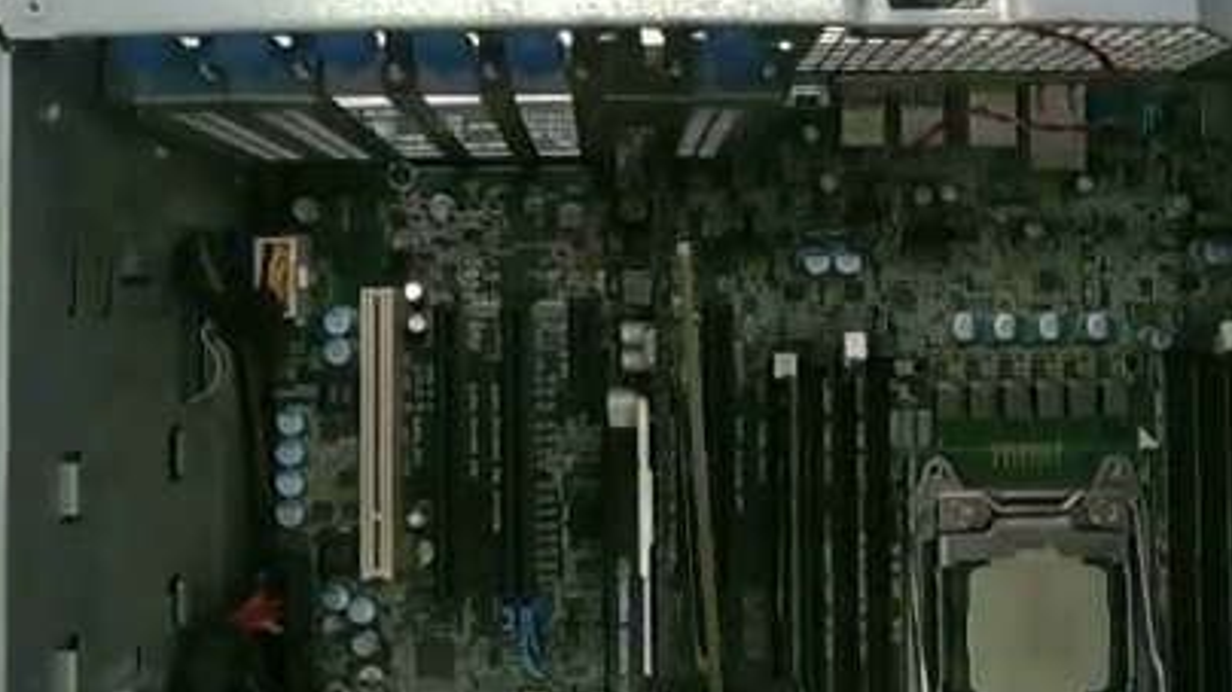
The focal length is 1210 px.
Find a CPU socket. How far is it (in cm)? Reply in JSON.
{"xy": [1038, 626], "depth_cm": 36.4}
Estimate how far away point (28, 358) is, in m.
0.23
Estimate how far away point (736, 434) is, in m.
0.37
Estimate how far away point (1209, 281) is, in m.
0.38
